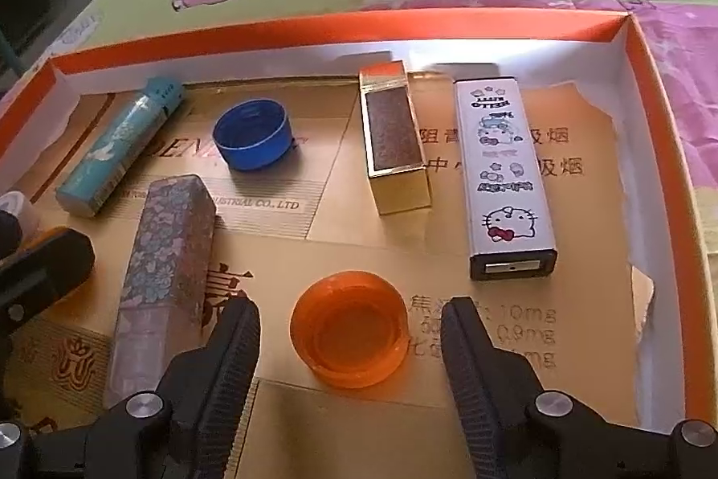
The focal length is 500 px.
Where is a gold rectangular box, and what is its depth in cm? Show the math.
Pixel: (392, 140)
Edge pixels: (365, 142), (419, 132)
Apparent span = √((419 - 365)² + (142 - 132)²) = 55 px
Actual span ≈ 1.7 cm
Distance = focal length · actual span / apparent span = 500 · 1.7 / 55 = 15.5 cm
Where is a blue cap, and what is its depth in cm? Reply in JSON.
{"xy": [253, 133], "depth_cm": 19.3}
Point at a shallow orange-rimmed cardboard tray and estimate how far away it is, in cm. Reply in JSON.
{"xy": [556, 56], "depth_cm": 17.5}
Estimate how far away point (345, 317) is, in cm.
13.2
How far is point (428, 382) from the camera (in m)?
0.121
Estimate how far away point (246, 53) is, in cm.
21.5
